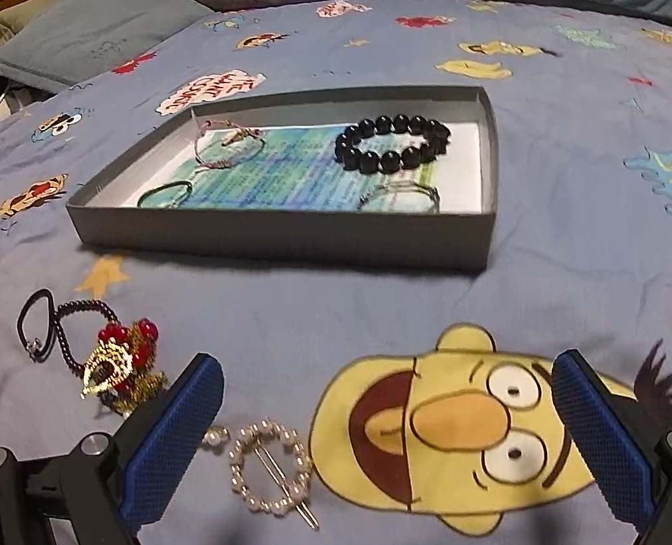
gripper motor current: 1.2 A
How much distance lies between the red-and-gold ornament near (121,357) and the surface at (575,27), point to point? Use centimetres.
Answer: It's about 91.1 cm.
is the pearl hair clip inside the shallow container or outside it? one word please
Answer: outside
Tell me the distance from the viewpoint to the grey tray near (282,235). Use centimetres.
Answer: 20.6 cm from the camera.
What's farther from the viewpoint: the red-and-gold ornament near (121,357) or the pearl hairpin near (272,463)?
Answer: The red-and-gold ornament is more distant.
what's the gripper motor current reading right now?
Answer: 1.2 A
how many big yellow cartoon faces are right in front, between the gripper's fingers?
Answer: there's just one big yellow face there.
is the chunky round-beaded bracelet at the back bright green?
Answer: no, the chunky beaded bracelet is black.
